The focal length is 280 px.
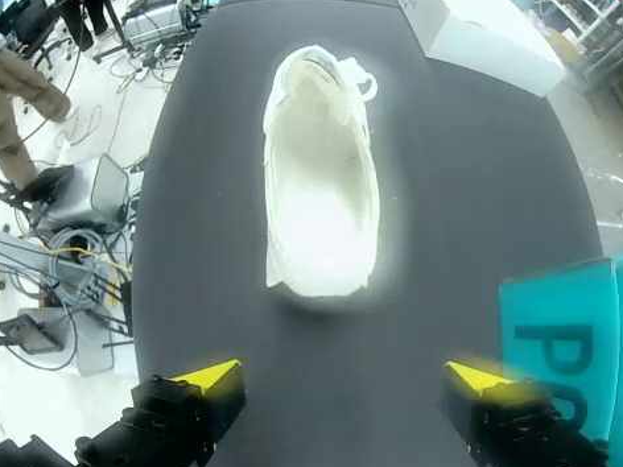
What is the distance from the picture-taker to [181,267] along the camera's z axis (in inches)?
10.08

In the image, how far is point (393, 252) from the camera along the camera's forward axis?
0.268m

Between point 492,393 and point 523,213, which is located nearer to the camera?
point 492,393

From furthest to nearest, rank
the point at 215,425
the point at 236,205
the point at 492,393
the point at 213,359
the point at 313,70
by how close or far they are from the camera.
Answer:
1. the point at 236,205
2. the point at 213,359
3. the point at 313,70
4. the point at 215,425
5. the point at 492,393

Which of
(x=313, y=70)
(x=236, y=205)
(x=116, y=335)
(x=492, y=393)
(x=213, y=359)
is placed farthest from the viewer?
(x=116, y=335)

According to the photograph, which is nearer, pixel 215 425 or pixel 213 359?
pixel 215 425

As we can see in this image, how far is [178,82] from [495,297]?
0.503 meters

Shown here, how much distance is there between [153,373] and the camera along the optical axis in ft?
0.736

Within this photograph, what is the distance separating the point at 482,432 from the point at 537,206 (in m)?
0.378

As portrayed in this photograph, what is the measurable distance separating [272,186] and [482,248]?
0.242m

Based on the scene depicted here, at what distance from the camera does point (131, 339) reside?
79.9cm

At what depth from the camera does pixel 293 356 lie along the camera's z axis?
236 millimetres

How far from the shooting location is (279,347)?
0.238m

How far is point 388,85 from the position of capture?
33.8cm

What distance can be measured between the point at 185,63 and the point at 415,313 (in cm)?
46.6

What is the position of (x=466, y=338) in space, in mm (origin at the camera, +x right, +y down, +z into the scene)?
(162, 108, 245)

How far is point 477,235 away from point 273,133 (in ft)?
0.805

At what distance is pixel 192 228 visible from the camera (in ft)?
0.878

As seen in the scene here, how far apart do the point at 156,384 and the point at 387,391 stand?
22.4 centimetres

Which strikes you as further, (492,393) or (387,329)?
(387,329)

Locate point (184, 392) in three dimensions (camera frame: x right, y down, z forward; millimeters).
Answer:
(-42, 48, 71)

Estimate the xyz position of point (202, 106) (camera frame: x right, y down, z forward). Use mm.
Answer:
(-143, -166, 314)

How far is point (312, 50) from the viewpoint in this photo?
15.0 cm
